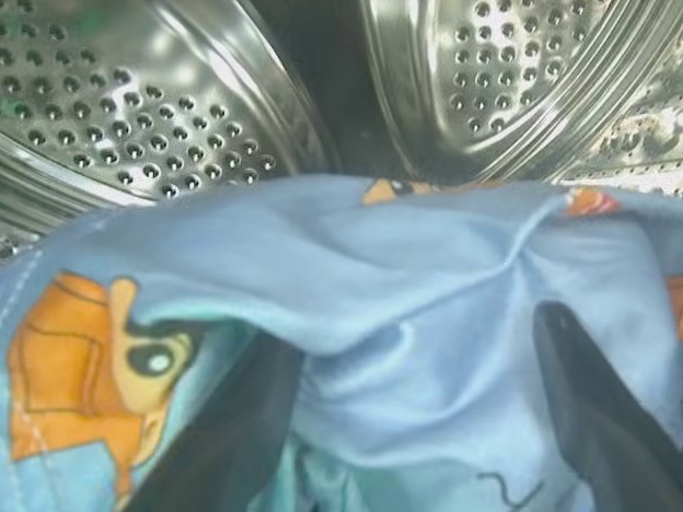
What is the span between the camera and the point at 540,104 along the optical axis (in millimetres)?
357

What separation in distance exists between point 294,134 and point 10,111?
0.162 meters

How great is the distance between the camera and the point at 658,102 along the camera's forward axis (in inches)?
11.93

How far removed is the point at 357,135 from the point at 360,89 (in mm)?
30

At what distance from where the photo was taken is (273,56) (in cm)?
31.5

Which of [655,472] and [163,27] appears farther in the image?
[163,27]

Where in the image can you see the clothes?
(414, 268)

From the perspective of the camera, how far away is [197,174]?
1.219 feet

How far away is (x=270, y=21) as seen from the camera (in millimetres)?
305

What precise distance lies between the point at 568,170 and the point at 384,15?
0.155 meters

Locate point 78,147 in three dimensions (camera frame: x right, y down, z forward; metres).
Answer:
(-0.158, -0.066, 0.357)

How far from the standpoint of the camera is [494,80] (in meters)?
0.350

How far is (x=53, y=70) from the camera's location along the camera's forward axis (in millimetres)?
331

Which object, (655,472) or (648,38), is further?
(648,38)

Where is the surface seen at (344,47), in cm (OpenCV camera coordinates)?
(0.2, -11.9, 31.3)

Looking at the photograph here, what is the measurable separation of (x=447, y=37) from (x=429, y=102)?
1.59 inches

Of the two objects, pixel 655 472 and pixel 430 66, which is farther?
pixel 430 66

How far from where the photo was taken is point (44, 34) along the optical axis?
1.047 ft
